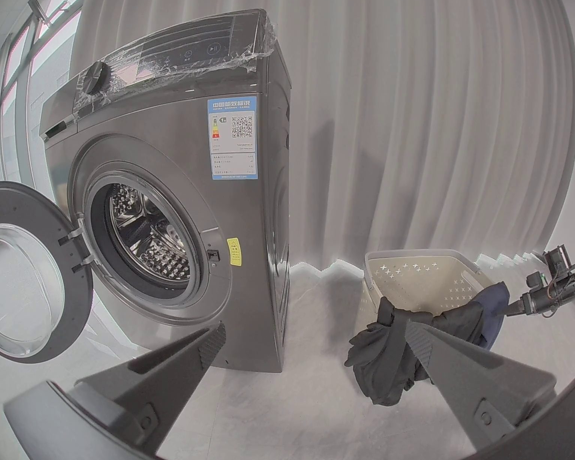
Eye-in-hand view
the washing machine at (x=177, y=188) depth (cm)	29.8
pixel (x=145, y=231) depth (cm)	65.9
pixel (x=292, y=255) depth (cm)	101.6
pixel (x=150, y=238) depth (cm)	68.4
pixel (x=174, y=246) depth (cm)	66.2
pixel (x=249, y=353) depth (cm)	49.1
